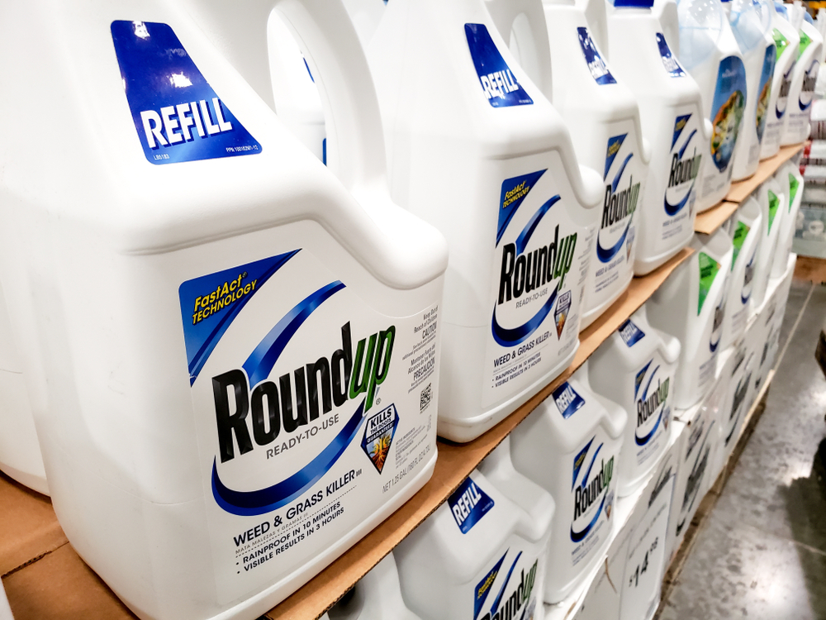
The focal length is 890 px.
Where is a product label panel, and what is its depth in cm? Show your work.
Pixel: (301, 411)
Edge pixels: (283, 577), (315, 259)
Apparent size = √((315 - 283)² + (577 - 259)²) = 320 px
Real size ≈ 17.3 cm
Depth = focal length · real size / apparent size = 890 · 17.3 / 320 = 48.1 cm
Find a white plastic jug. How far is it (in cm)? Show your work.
Pixel: (573, 474)
Edge pixels: (573, 589), (580, 367)
Apparent size = √((580 - 573)² + (589 - 367)²) = 222 px
Real size ≈ 22.6 cm
Depth = focal length · real size / apparent size = 890 · 22.6 / 222 = 90.6 cm
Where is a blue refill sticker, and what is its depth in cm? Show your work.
Pixel: (174, 98)
Edge pixels: (115, 22), (217, 156)
Apparent size = √((217 - 115)² + (156 - 22)²) = 168 px
Real size ≈ 7.8 cm
Depth = focal length · real size / apparent size = 890 · 7.8 / 168 = 41.3 cm
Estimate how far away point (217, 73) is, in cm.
43.0
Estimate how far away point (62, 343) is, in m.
0.453
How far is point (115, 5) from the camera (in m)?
0.404
